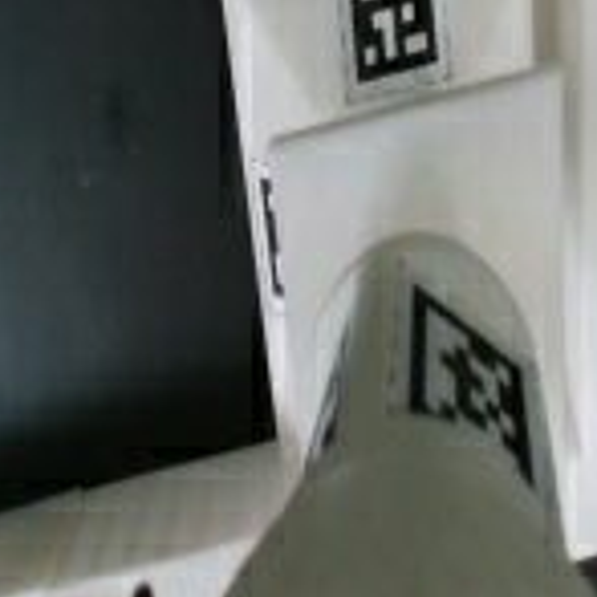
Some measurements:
Q: Give me the range from the camera to the rail near (58, 554).
A: 19.9 cm
Q: Estimate the real-world distance between the spot at (225, 452) and the spot at (302, 87).
A: 7.8 cm
Q: From this vantage point, how far off is the spot at (261, 62)?
A: 16.9 cm
Q: Could you estimate how far the spot at (225, 452) is from the camera?
A: 21.0 cm
Q: Answer this for the image: the spot at (99, 26) closer to the camera than the spot at (330, 160)?
A: nope
